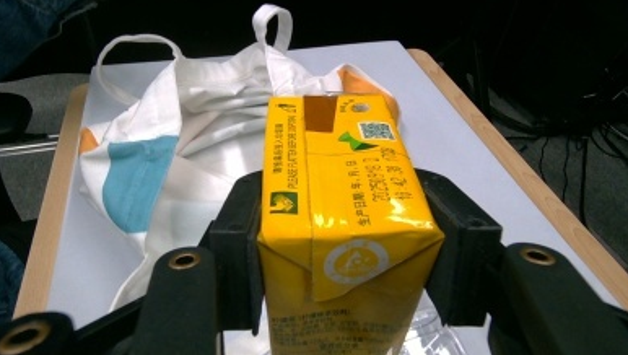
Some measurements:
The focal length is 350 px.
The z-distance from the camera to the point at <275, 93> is 36 cm.
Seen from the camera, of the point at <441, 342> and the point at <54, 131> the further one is the point at <54, 131>.
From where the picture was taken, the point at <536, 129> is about 154 cm away.
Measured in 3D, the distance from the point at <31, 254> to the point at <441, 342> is 39 cm.
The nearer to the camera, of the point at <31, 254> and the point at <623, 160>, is the point at <31, 254>.
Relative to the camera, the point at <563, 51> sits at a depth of 135 cm.
